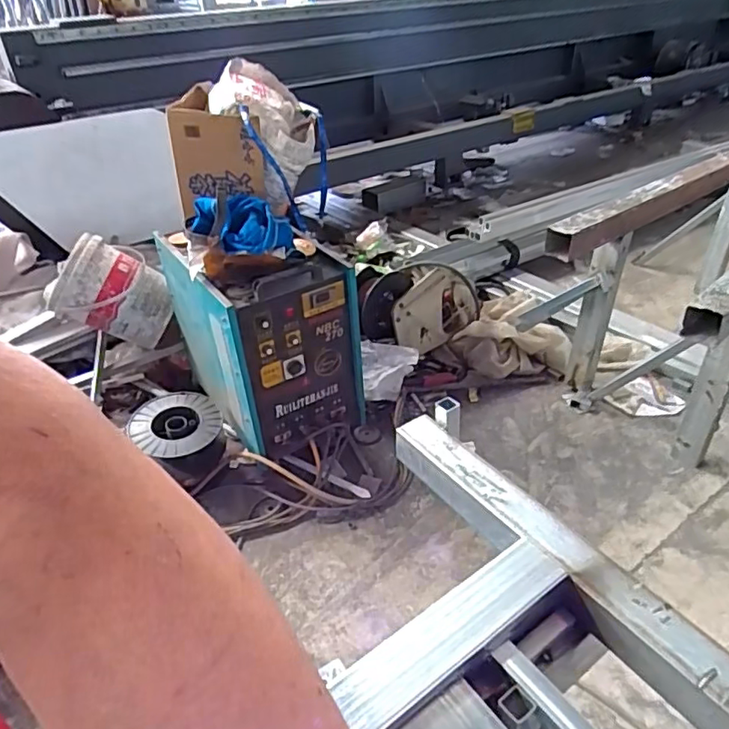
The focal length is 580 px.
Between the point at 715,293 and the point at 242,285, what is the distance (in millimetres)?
1099

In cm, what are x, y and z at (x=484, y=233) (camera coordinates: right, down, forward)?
(55.8, -61.0, 267.9)

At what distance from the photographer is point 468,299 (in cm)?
233.5

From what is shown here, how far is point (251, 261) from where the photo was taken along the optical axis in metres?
1.41

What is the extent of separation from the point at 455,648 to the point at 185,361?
6.065 ft

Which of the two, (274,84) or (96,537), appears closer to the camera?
(96,537)

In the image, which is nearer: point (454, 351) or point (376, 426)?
point (376, 426)

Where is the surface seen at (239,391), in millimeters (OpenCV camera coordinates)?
(-339, 72, 1561)

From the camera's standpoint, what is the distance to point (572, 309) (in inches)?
87.23

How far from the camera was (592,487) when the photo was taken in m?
1.66

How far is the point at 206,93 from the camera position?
1529 millimetres

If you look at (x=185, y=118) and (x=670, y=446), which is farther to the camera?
(x=670, y=446)

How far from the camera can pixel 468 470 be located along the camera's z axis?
602 millimetres

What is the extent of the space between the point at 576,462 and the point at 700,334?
0.59m

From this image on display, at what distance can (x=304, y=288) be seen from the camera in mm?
1486

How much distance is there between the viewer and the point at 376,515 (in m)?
1.63

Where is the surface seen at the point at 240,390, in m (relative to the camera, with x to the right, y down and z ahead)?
(-0.334, 0.070, 1.553)

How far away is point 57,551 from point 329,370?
148.9 centimetres

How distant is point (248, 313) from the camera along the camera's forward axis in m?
1.43

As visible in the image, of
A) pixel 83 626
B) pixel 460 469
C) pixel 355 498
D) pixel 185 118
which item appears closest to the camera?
pixel 83 626

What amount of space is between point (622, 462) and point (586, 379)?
0.34 metres

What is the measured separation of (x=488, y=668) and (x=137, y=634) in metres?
0.37

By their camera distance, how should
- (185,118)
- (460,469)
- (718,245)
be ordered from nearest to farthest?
(460,469) < (185,118) < (718,245)
